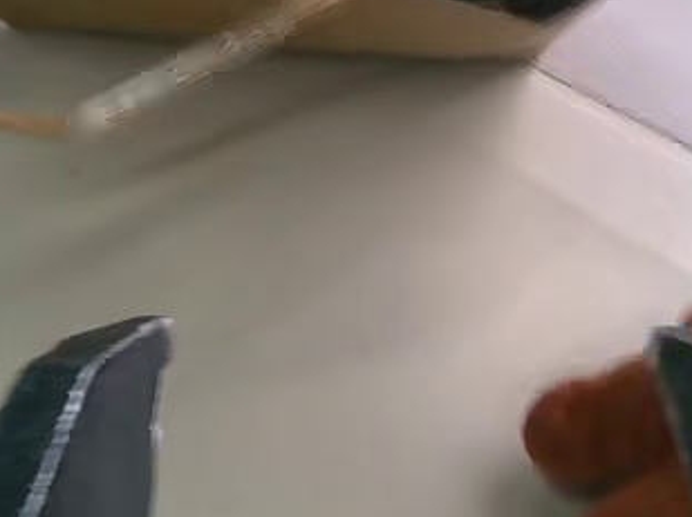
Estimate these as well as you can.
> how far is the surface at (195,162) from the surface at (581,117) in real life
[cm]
Just about 12.7 centimeters.
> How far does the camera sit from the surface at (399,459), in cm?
Roughly 19.1 centimeters.
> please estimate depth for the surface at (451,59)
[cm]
The surface at (451,59) sits about 31.3 centimeters away.
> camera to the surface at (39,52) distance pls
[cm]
The camera is 28.9 centimeters from the surface at (39,52).
